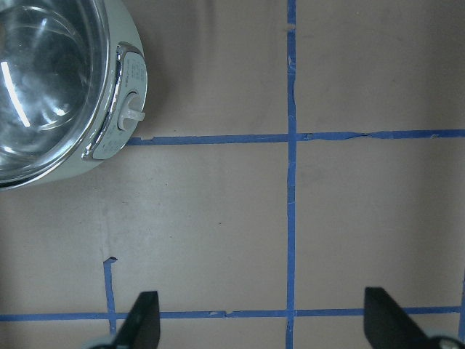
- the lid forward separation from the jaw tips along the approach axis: 22.0 centimetres.
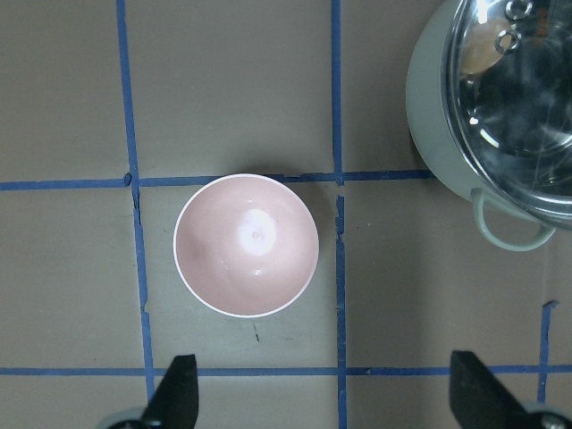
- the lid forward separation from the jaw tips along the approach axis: 19.5 centimetres.
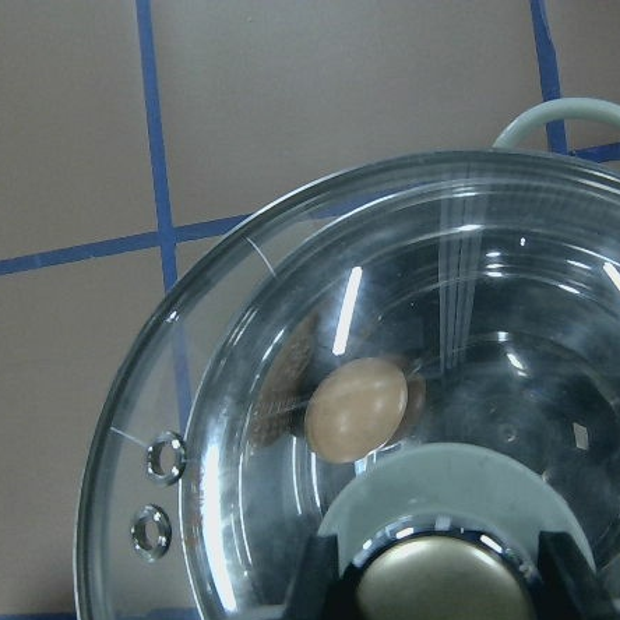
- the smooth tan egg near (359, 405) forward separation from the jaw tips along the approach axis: 14.4 centimetres.
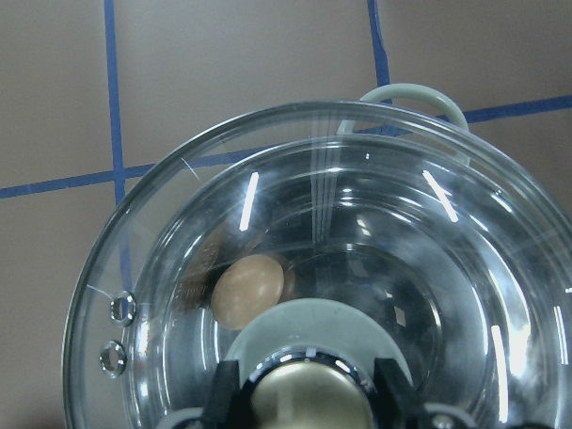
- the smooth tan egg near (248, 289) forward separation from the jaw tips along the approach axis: 11.5 centimetres.
